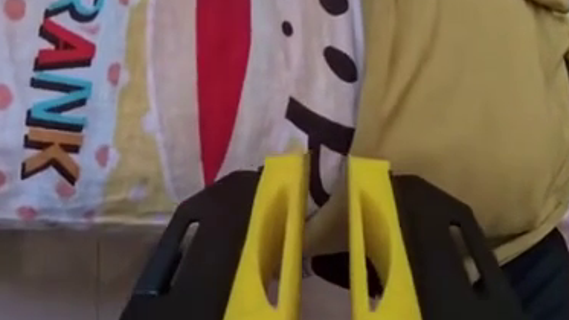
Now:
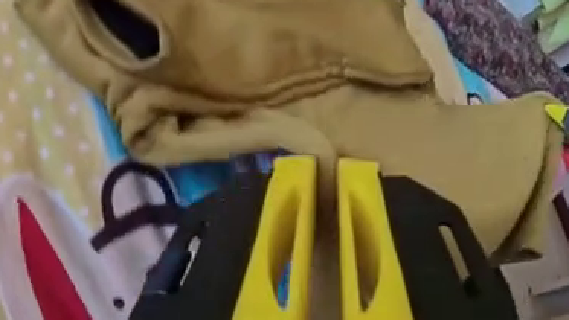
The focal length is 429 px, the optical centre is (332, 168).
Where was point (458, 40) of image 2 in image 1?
out of view
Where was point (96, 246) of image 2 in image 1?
out of view
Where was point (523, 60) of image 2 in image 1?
out of view
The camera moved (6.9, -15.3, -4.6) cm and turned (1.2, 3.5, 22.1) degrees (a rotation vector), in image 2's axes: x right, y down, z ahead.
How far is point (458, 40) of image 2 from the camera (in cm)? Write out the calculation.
In image 1: out of view, so can't triangulate
Estimated depth ≈ 80.3 cm
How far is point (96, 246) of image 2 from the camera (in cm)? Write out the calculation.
In image 1: out of view, so can't triangulate
Estimated depth ≈ 25.3 cm
